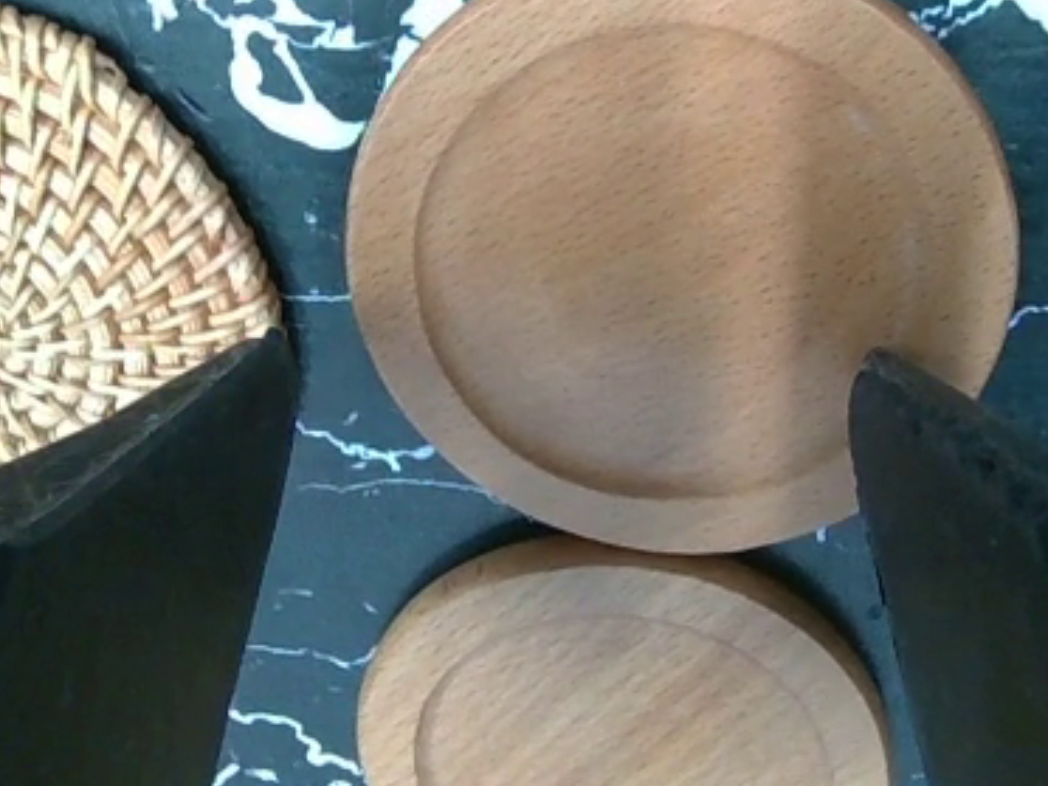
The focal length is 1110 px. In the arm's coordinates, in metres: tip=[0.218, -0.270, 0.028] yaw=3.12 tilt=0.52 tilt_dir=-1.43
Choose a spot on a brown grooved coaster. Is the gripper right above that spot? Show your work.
Brown grooved coaster: pixel (595, 722)
Where the gripper would land: (571, 353)
Error right in the image ≈ 0.003 m
Error up in the image ≈ -0.068 m
Image right, in the arm's axes = (cos(yaw), sin(yaw)) = (cos(3.12), sin(3.12)) = (-1.000, 0.022)
Image up, in the arm's axes = (-sin(yaw), cos(yaw)) = (-0.022, -1.000)
Move = error right × image right + error up × image up = 0.003 × (-1.000, 0.022) + (-0.068) × (-0.022, -1.000) = (-0.002, 0.068) m
New position = tip + move = (0.218, -0.270) + (-0.002, 0.068) = (0.216, -0.202) m
Distance to move = √((-0.002)² + 0.068²) = 0.068 m
Lined up (within 0.02 m)? 0.068 ≥ 0.02, so no
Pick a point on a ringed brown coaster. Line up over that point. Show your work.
Ringed brown coaster: pixel (685, 173)
Where the gripper would land: (571, 353)
Error right in the image ≈ 0.015 m
Error up in the image ≈ 0.027 m
Image right, in the arm's axes = (cos(yaw), sin(yaw)) = (cos(3.12), sin(3.12)) = (-1.000, 0.022)
Image up, in the arm's axes = (-sin(yaw), cos(yaw)) = (-0.022, -1.000)
Move = error right × image right + error up × image up = 0.015 × (-1.000, 0.022) + 0.027 × (-0.022, -1.000) = (-0.016, -0.027) m
New position = tip + move = (0.218, -0.270) + (-0.016, -0.027) = (0.202, -0.297) m
Distance to move = √((-0.016)² + (-0.027)²) = 0.031 m
Already lined up (within 0.02 m)? 0.031 ≥ 0.02, so no
